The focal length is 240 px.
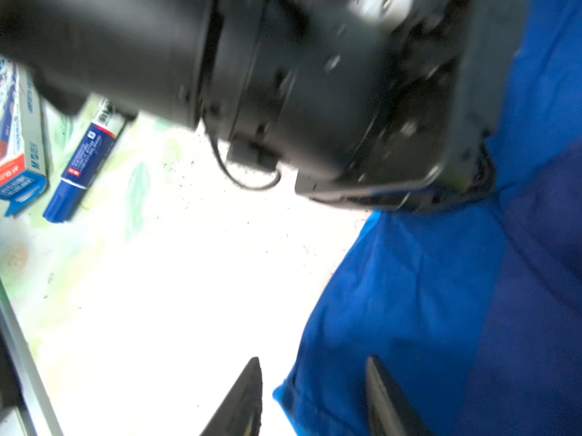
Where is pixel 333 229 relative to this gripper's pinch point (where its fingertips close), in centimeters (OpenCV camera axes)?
(2.3, -4.6, 7.3)

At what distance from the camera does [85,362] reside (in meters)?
0.19

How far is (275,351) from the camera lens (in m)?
0.16

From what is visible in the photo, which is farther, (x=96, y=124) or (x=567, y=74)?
(x=96, y=124)

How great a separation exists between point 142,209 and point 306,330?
168 millimetres

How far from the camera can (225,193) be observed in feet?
0.65

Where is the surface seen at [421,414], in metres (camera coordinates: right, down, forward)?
(0.059, 0.083, 0.104)

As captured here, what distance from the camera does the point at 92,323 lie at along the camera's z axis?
0.655 feet

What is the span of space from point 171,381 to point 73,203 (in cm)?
16.9

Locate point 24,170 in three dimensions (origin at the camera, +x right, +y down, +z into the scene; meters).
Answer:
(-0.239, -0.039, 0.242)

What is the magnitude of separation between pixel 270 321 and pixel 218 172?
11.6cm

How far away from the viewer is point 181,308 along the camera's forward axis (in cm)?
18.2

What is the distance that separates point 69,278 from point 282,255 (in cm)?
18.5

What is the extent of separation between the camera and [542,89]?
0.370 feet

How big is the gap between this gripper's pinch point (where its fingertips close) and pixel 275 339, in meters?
0.07

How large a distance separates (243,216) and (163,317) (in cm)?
9.0

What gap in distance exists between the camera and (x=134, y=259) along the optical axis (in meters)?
0.20

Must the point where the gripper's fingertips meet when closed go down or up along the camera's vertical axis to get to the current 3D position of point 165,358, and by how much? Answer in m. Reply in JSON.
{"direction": "down", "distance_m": 0.039}

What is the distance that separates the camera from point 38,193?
25.0cm

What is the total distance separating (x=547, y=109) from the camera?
0.362 feet

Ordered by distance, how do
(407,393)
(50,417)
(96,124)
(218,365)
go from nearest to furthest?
(407,393), (218,365), (50,417), (96,124)

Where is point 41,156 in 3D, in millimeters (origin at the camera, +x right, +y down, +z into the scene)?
(-242, -56, 261)

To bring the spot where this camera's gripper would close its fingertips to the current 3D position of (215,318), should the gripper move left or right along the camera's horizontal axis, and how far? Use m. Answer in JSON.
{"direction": "left", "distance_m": 0.058}

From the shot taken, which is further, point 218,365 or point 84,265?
point 84,265

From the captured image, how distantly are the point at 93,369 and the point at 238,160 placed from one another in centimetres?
20.4

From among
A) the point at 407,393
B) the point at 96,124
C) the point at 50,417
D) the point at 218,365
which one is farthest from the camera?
the point at 96,124
